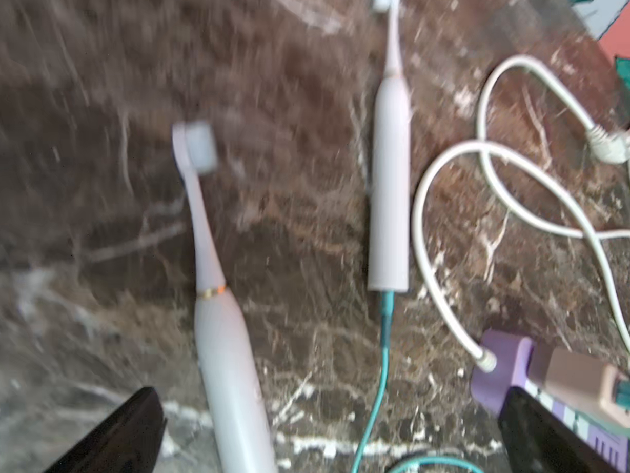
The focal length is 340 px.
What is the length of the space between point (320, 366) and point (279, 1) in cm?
21.1

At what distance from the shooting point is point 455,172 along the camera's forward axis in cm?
27.0

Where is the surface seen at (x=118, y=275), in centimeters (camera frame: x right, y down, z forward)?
(-8.9, 1.6, 16.4)

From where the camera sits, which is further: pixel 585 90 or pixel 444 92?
pixel 585 90

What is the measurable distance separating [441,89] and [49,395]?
299 mm

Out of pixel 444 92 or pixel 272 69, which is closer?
pixel 272 69

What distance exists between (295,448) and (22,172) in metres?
0.180

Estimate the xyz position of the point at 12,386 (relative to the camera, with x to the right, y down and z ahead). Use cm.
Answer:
(-11.9, 5.5, 14.5)

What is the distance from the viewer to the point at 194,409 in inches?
6.88

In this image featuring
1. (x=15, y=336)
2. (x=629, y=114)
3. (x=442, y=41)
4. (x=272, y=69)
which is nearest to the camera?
(x=15, y=336)

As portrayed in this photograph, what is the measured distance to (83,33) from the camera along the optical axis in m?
0.163

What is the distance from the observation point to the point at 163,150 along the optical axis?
17.5cm

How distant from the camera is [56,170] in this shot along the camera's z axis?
0.155 metres

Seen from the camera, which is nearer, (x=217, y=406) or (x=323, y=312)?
(x=217, y=406)

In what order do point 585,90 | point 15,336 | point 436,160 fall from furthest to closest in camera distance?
point 585,90
point 436,160
point 15,336

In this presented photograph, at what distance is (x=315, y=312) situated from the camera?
206 mm

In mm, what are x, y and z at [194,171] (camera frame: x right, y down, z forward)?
(-61, -32, 178)

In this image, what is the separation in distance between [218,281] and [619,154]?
0.436m

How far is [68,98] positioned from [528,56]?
39.2 cm

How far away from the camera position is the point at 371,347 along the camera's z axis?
22.2 centimetres

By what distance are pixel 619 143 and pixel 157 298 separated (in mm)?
461

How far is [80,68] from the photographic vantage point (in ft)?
0.531

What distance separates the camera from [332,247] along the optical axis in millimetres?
215
